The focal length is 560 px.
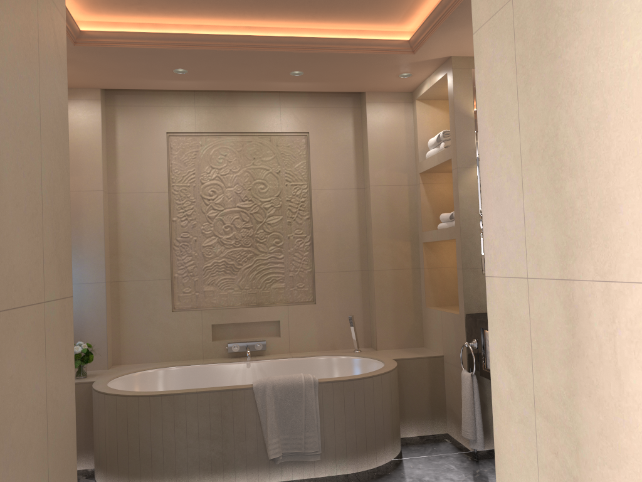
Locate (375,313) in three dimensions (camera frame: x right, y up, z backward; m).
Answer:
(0.41, -0.54, -4.18)

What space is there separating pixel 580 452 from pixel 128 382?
3188 mm

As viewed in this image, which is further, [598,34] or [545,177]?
[545,177]

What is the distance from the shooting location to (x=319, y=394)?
3.17 meters

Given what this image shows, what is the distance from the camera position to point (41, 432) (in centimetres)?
102

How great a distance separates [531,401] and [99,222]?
3342 millimetres

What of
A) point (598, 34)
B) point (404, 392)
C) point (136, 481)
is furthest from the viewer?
point (404, 392)

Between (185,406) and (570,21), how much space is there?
105 inches

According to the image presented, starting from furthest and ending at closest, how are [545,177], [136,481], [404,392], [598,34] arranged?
1. [404,392]
2. [136,481]
3. [545,177]
4. [598,34]

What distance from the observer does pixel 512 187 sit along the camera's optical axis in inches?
50.7

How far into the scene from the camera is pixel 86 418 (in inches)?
135

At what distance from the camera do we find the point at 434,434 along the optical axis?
12.5ft

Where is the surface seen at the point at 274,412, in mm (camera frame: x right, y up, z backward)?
(-256, -935, -3042)

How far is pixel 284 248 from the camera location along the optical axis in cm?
426

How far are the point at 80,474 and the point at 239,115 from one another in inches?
104

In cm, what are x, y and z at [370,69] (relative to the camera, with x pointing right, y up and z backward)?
(33, 115, -374)

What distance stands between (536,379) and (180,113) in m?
3.52

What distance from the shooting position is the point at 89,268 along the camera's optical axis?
384 centimetres

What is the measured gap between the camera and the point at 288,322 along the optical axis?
4.21 m

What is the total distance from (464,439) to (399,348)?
0.85 meters

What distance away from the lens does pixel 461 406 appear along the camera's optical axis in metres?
3.60

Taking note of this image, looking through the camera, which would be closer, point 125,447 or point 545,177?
point 545,177

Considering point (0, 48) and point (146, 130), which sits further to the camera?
point (146, 130)
